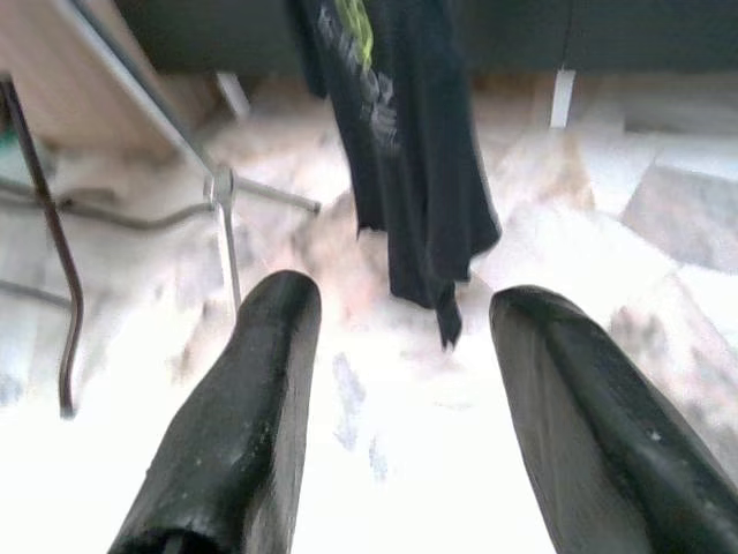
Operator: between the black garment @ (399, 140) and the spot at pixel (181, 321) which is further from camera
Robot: spot at pixel (181, 321)
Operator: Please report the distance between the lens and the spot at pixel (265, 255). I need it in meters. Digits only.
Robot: 1.15
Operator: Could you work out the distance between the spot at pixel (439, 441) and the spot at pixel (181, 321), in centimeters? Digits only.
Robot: 64
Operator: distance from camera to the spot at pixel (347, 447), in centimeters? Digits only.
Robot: 82
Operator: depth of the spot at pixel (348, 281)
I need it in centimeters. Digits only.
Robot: 105
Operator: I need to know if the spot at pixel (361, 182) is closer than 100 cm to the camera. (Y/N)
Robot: Y
